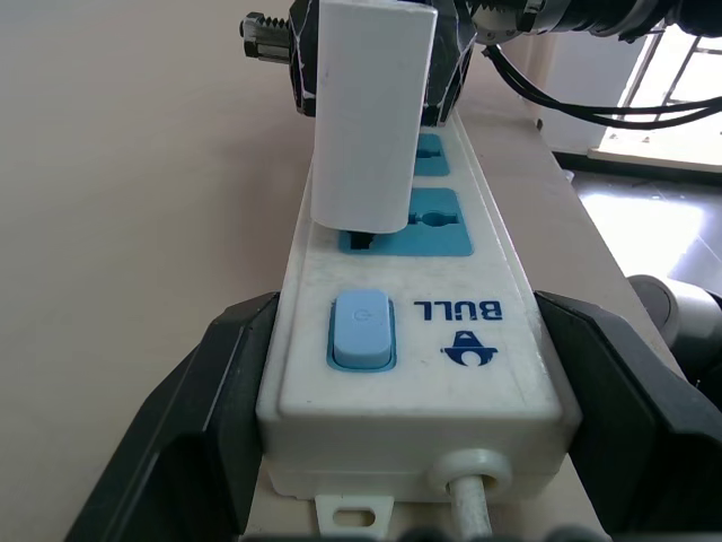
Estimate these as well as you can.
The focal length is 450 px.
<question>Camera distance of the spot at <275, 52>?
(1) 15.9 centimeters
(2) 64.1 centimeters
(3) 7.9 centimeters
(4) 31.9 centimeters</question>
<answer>1</answer>
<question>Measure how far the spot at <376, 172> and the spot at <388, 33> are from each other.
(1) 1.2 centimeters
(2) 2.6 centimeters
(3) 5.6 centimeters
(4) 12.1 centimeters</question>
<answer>2</answer>
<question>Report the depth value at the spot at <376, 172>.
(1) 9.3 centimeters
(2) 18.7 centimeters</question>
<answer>1</answer>
